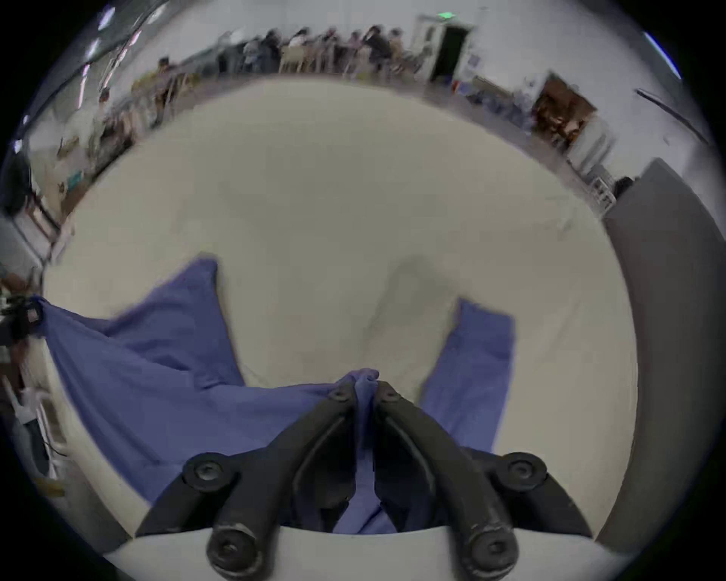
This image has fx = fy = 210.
<question>How distant is the surface at column 230, row 131 from the surface at column 339, row 103?
Options: 199 mm | 355 mm</question>
<answer>355 mm</answer>
<question>Distance of the surface at column 378, row 110 from the lens?
Options: 151 mm | 938 mm | 510 mm | 278 mm</question>
<answer>510 mm</answer>
<question>Compute the depth of the surface at column 230, row 131 in camera coordinates.
Options: 820 mm | 385 mm</question>
<answer>385 mm</answer>
<question>Quick one: depth of the surface at column 339, row 103?
Options: 518 mm | 239 mm</question>
<answer>518 mm</answer>
<question>Can you tell if the surface at column 412, row 117 is more than 810 mm away from the camera?
Options: No | Yes</question>
<answer>No</answer>
<question>how far between the surface at column 378, row 110 and the surface at column 461, row 156
Options: 311 mm | 537 mm</question>
<answer>311 mm</answer>
<question>At what distance from the camera does the surface at column 541, row 194 appear?
Options: 656 mm | 286 mm | 433 mm | 188 mm</question>
<answer>433 mm</answer>
